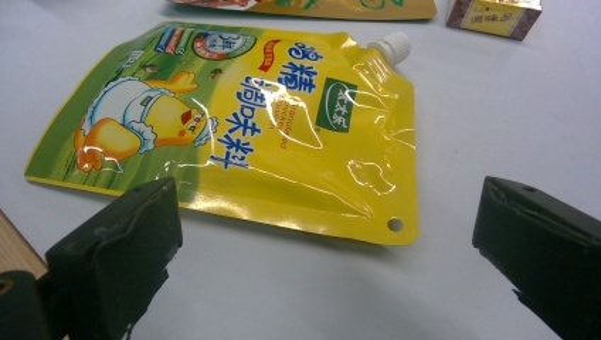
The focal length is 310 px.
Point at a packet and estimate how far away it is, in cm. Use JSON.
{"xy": [264, 114], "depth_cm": 16.5}
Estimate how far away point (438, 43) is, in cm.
23.6
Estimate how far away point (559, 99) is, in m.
0.20
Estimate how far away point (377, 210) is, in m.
0.14
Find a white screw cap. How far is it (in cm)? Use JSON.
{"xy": [393, 46], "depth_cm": 20.2}
